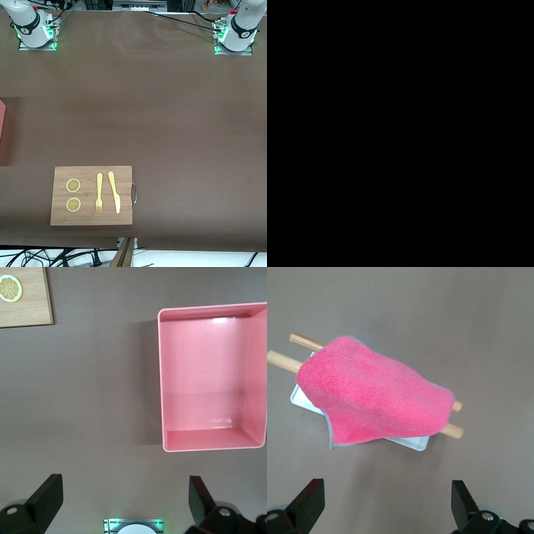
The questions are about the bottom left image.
**Is the surface at (41, 442) more remote from the camera than the bin at (257, 377)? Return a boolean.**
True

**Tell which is farther away: the surface at (11, 414) or the surface at (213, 276).**
The surface at (11, 414)

**How far back from the lens is the surface at (208, 476)? Roughly is fine. Say it as you would aloud.**
Sixty-four centimetres

**Camera-to-surface at (69, 417) range? Roughly is fine. Say it as you would aloud.**
Sixty-one centimetres

